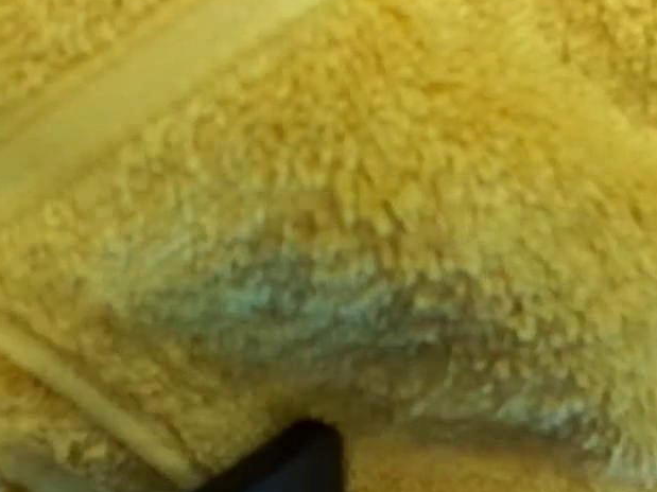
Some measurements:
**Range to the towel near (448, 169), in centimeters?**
11.3 cm.

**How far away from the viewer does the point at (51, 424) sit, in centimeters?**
12.6 cm.

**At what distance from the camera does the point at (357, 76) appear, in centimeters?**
11.4 cm.

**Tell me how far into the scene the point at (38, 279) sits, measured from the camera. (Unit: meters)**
0.120 m.

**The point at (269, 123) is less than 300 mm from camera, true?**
Yes.

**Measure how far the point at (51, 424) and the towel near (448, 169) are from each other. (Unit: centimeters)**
7.4 cm.

